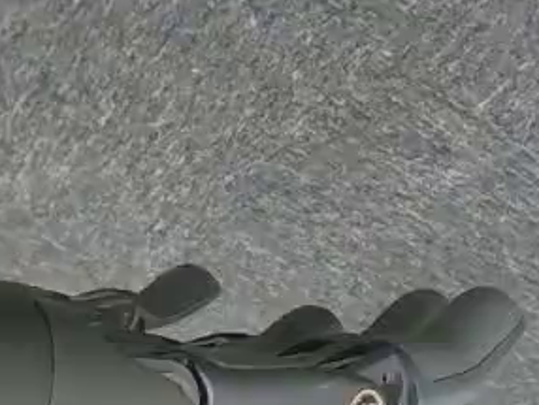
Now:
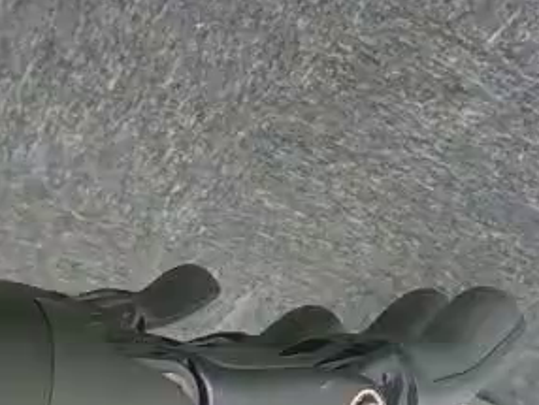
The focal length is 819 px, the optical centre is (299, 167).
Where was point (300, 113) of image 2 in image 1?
[288, 162]
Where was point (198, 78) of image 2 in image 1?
[190, 121]
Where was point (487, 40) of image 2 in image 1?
[477, 105]
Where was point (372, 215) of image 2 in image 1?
[351, 266]
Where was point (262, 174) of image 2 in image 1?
[246, 218]
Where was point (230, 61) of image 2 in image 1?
[223, 106]
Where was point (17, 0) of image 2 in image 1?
[16, 33]
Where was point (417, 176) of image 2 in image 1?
[399, 230]
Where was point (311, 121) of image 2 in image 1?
[299, 170]
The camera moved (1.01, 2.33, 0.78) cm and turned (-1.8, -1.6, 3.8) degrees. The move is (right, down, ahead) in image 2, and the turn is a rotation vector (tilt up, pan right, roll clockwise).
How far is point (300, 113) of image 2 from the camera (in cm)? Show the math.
In image 1: (288, 162)
Lens distortion: small
Without the rotation = (288, 162) rotated by (1.8, 1.6, -3.8) degrees = (310, 136)
Shift in y = 136 - 113 = 23 px
Pixels from centre = 136 - 167 = -31 px
Depth = (focal length * move down - pixels from centre * move ahead) / shift = (819 * 2.33 - (-31) * 0.78) / 23 = (1908.27 - (-24.18)) / 23 = 1932.45 / 23 = 84.0 cm
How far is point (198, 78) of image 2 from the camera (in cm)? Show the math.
In image 1: (190, 121)
Lens distortion: small
Without the rotation = (190, 121) rotated by (1.8, 1.6, -3.8) degrees = (209, 102)
Shift in y = 102 - 78 = 24 px
Pixels from centre = 102 - 167 = -65 px
Depth = (focal length * move down - pixels from centre * move ahead) / shift = (819 * 2.33 - (-65) * 0.78) / 24 = (1908.27 - (-50.7)) / 24 = 1958.97 / 24 = 81.6 cm
